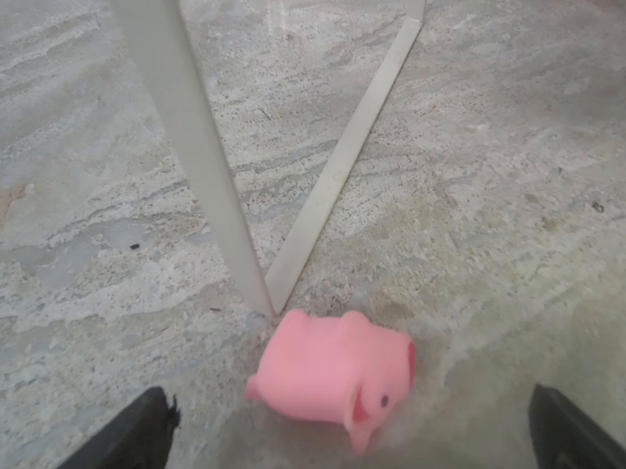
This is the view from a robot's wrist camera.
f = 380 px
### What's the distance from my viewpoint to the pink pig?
0.105 metres

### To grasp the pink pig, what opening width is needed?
0.041 metres

